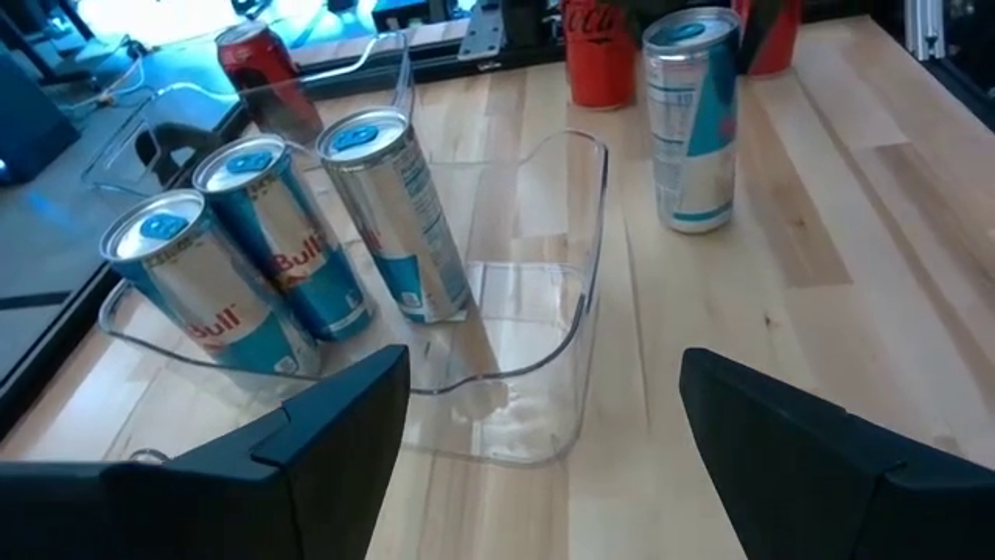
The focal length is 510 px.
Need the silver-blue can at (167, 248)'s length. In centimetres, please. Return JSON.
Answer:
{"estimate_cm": 11.0}
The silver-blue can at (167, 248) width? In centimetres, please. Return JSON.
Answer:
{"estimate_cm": 4.7}
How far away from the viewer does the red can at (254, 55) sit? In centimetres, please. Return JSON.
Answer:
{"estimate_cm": 48.7}
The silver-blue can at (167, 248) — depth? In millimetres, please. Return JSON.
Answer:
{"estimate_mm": 235}
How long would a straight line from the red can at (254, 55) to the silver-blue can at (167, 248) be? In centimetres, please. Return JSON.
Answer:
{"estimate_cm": 33.7}
